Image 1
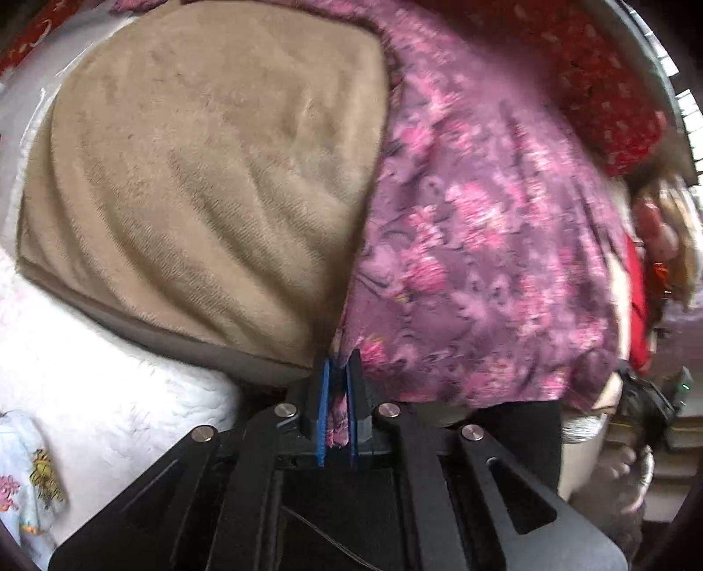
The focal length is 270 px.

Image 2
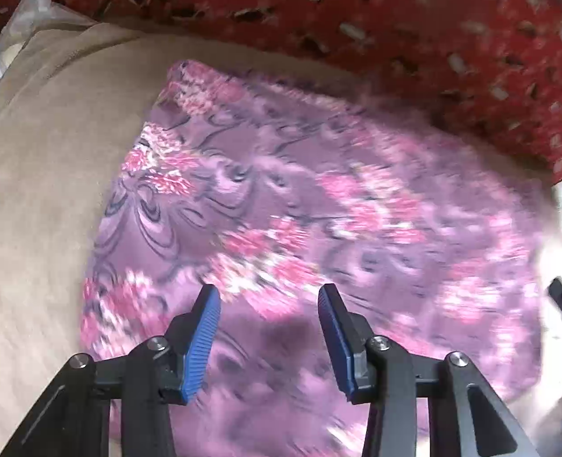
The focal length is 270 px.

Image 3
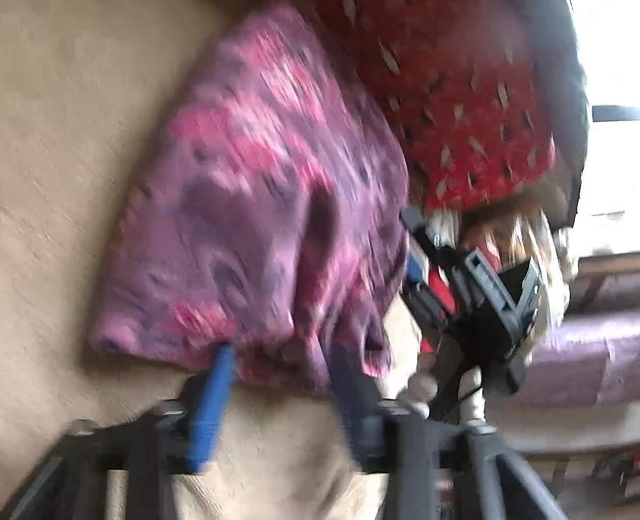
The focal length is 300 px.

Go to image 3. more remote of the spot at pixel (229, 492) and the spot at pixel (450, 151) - the spot at pixel (450, 151)
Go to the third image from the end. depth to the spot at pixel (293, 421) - 7.2 cm
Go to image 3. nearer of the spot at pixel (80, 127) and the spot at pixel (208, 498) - the spot at pixel (80, 127)
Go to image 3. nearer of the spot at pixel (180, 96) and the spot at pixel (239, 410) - the spot at pixel (180, 96)
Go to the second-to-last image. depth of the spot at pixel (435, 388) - 6.6 cm
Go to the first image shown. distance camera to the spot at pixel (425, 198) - 13.0 cm
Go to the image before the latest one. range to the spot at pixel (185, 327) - 8.8 cm
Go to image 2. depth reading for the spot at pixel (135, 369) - 6.2 cm
